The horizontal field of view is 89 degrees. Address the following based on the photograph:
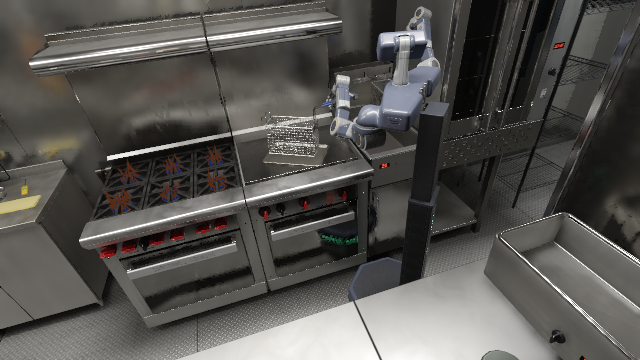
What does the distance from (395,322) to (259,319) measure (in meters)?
1.21

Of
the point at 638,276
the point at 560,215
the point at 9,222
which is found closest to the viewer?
the point at 638,276

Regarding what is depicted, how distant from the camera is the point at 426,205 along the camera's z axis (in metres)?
1.47

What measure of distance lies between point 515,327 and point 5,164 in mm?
3035

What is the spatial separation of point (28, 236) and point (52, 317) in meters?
0.85

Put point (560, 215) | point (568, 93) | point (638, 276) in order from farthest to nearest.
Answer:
point (568, 93), point (560, 215), point (638, 276)

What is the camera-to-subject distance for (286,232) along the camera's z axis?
6.495 ft

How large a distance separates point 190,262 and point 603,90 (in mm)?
2104

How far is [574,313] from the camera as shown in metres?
1.04

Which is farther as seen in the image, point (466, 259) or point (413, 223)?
point (466, 259)

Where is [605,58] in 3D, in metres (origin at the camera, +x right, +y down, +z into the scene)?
(2.861, -1.218, 3.257)

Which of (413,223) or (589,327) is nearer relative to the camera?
(589,327)

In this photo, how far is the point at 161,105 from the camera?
207.3 centimetres

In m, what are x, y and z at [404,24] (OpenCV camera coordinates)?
(0.545, -1.002, 2.095)

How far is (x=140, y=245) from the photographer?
1.76m

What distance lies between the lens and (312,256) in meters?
2.25

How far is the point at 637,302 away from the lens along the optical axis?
1.18 meters

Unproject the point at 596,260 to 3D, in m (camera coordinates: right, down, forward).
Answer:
(1.095, 0.319, 1.287)

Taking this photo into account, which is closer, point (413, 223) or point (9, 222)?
point (413, 223)

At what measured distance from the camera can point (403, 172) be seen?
2104mm

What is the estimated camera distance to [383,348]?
1217 millimetres

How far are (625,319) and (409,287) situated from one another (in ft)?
2.43

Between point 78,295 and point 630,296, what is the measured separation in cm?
295.3
